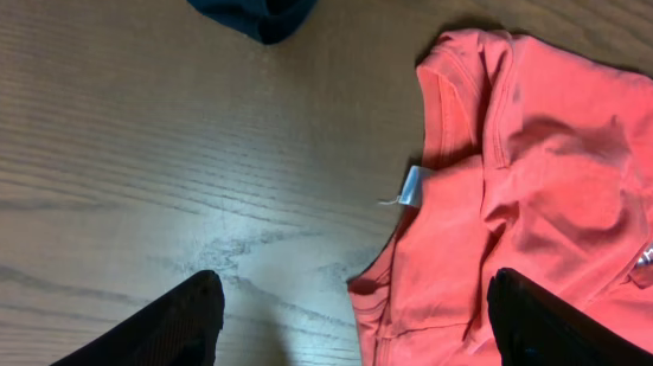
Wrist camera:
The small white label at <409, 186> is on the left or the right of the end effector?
Right.
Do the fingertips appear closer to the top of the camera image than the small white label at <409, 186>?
No.
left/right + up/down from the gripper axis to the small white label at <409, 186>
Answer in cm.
4.1 centimetres right, then 8.2 centimetres down.
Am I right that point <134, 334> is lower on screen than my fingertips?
Yes.
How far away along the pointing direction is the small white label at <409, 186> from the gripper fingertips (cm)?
About 18.7 centimetres.
